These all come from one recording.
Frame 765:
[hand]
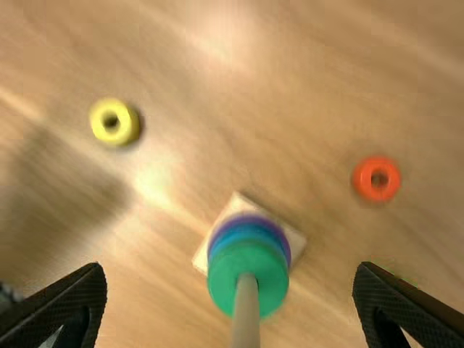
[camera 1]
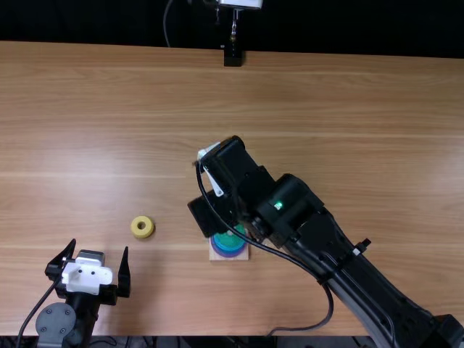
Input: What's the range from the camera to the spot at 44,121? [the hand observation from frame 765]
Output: The camera is 308 millimetres from the spot at 44,121.
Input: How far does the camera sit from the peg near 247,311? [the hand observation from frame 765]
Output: The peg near 247,311 sits about 151 millimetres away.
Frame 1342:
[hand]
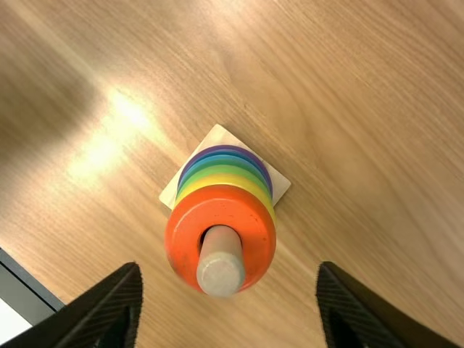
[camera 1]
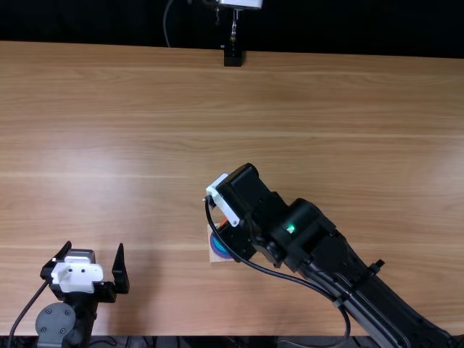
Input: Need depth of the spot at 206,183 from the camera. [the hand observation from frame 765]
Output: 297 millimetres.
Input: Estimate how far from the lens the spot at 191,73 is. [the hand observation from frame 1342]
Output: I'd estimate 255 millimetres.
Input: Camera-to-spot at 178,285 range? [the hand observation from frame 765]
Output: 299 millimetres from the camera.
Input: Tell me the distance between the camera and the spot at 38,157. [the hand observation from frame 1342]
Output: It's 257 millimetres away.
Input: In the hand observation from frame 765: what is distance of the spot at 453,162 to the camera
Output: That's 280 millimetres.
